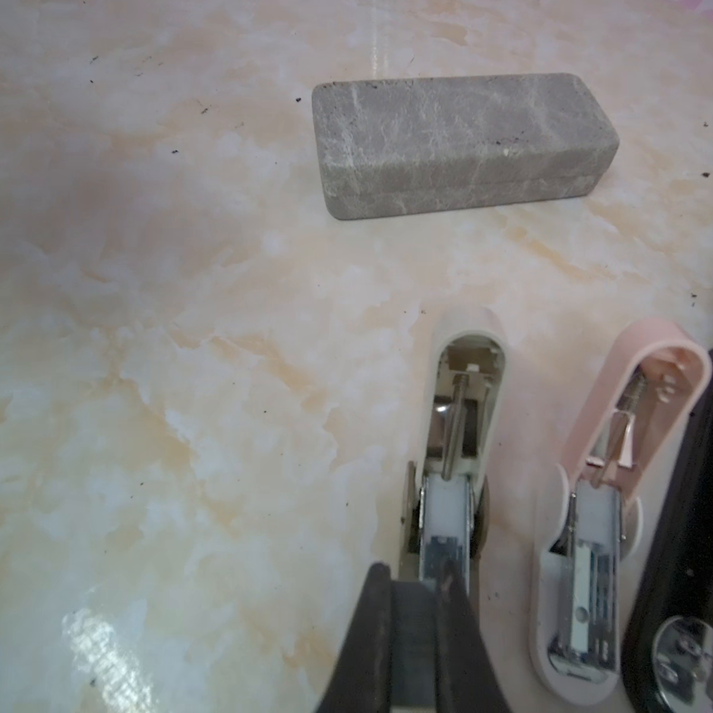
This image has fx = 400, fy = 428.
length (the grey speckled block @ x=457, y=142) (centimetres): 15.7
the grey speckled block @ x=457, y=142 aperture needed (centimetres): 6.9
